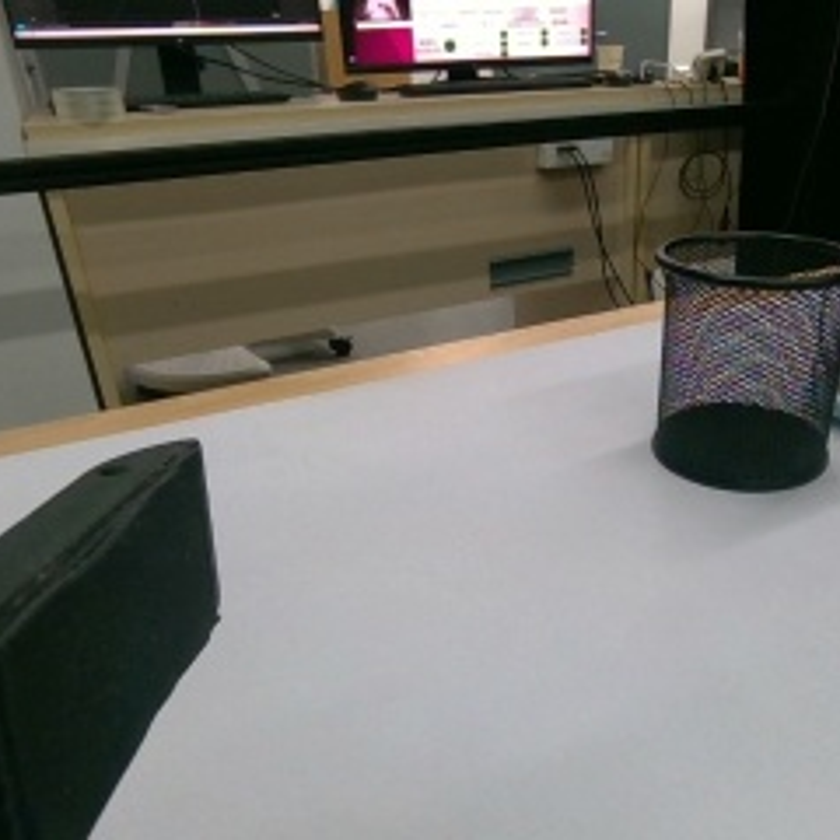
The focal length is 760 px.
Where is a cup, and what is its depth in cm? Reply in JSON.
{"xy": [757, 288], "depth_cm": 29.9}
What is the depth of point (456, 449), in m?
0.39
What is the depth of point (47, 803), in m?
0.06
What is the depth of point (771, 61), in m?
1.43
